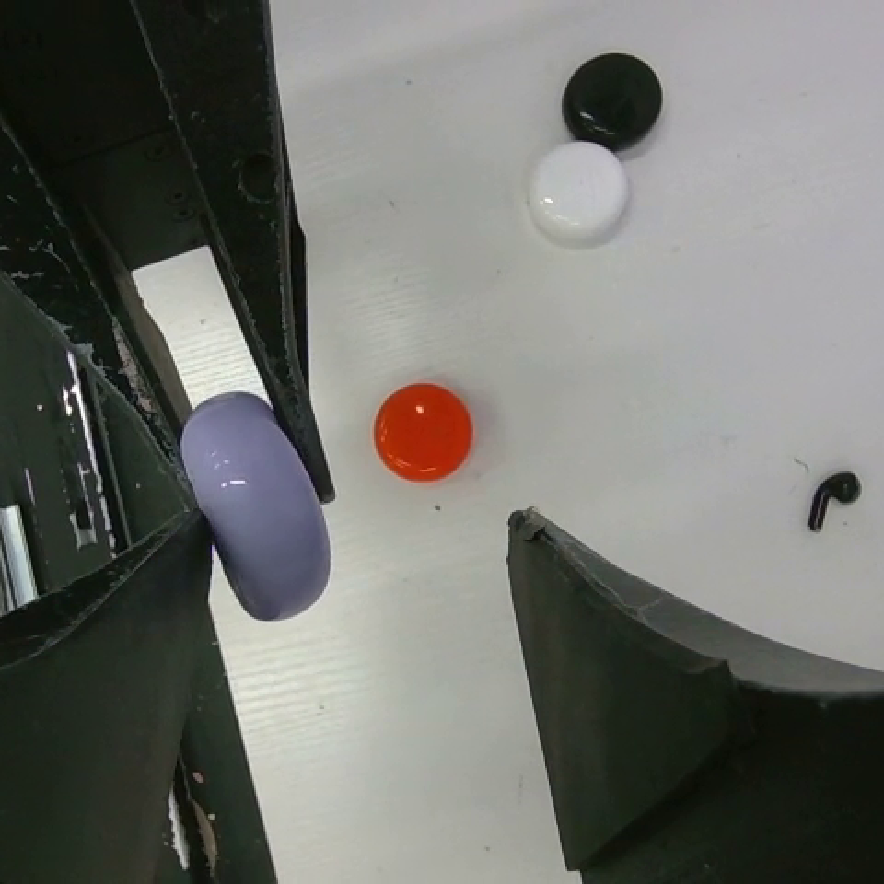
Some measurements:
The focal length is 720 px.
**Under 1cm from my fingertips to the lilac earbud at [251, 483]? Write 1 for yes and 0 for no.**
0

